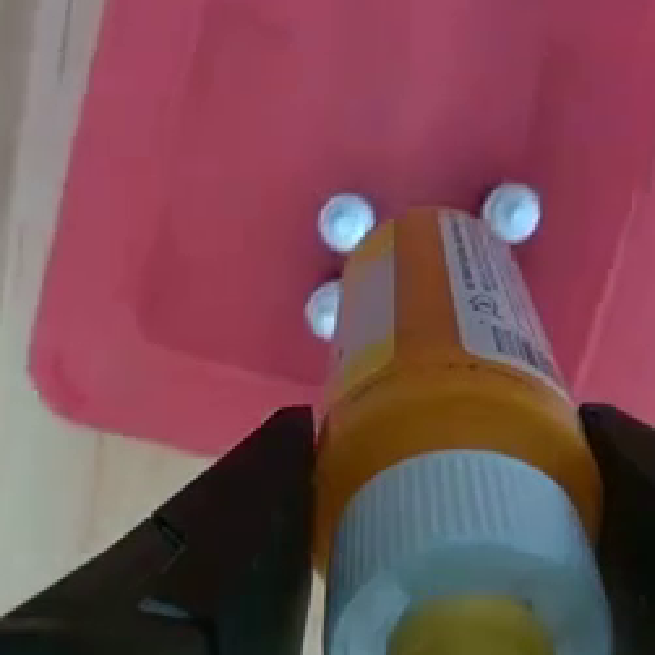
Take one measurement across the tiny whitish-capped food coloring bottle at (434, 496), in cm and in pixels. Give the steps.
Actual size ~ 3.0 cm
Endpoints: (316, 504), (599, 487)
Apparent size = sqrt((599 - 316)**2 + (504 - 487)**2) = 284 px
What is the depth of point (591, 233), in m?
0.306
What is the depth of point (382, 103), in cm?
29.8
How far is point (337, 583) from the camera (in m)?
0.080
